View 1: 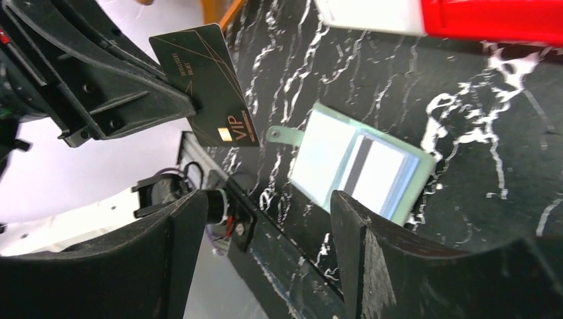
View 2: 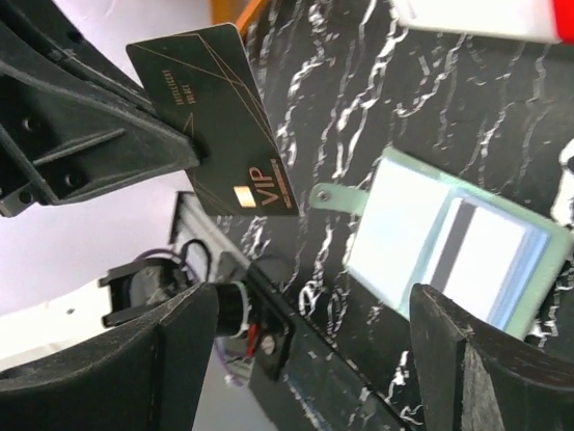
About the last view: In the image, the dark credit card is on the left.
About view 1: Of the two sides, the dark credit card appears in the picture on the left.
